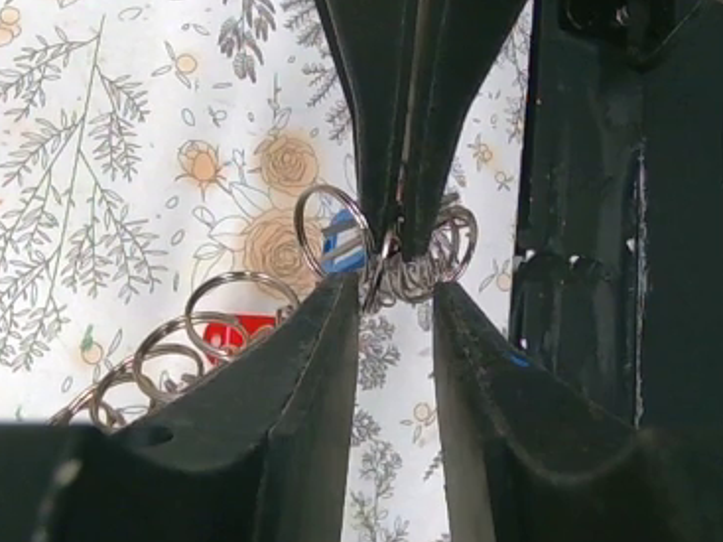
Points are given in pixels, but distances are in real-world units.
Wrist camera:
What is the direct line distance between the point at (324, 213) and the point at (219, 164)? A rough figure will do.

roughly 5 cm

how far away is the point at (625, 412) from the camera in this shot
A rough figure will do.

roughly 37 cm

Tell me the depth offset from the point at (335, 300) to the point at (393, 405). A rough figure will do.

roughly 21 cm

